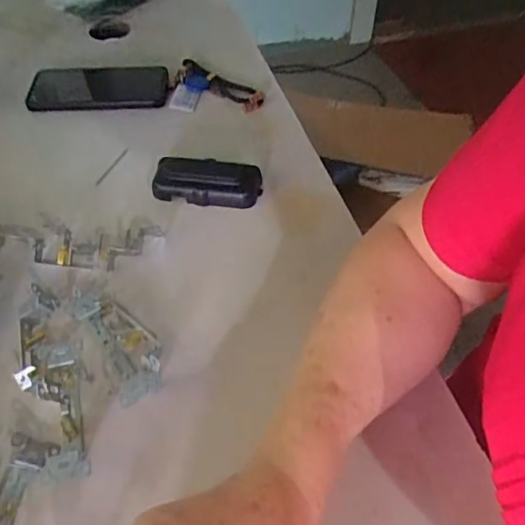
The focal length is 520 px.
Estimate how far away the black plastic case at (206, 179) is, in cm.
53.4
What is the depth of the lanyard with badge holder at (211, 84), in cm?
64.7
